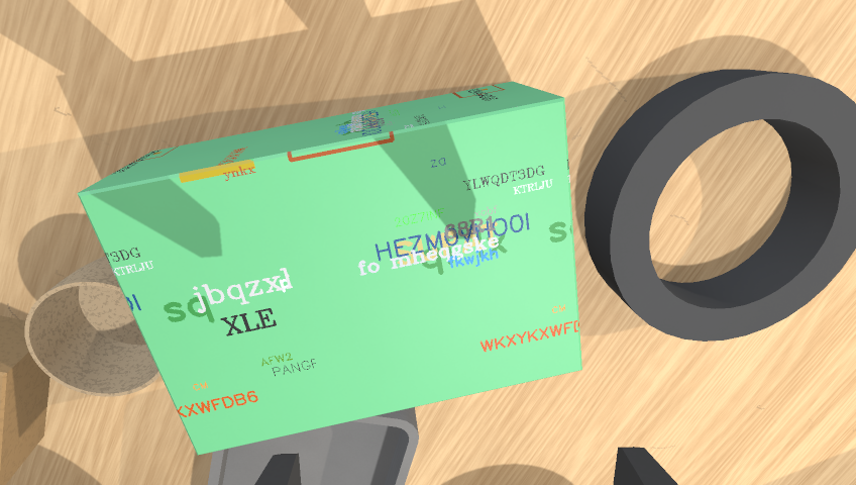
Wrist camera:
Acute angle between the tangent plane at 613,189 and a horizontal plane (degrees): 90
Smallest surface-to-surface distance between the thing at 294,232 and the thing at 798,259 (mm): 24
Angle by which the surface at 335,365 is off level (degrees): 0
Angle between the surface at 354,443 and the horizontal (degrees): 0
